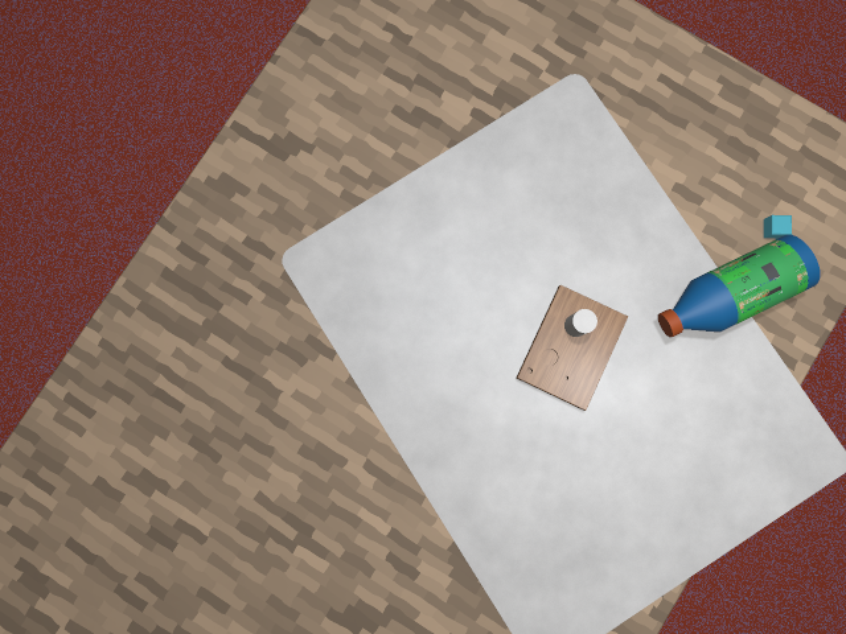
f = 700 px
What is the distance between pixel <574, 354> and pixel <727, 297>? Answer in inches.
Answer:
approximately 6.9 inches
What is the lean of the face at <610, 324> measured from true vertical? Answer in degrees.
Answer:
approximately 90°
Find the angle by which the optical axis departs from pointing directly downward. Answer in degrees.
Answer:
approximately 7°
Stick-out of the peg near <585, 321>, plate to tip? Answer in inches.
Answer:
approximately 1.9 inches
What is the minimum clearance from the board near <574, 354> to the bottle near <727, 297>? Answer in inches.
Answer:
approximately 1.2 inches
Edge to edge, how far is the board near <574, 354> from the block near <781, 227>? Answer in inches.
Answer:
approximately 7.6 inches
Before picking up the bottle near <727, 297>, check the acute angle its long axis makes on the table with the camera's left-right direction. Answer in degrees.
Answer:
approximately 26°
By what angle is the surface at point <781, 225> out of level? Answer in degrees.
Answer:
approximately 0°
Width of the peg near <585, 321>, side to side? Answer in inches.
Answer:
approximately 1.0 inches
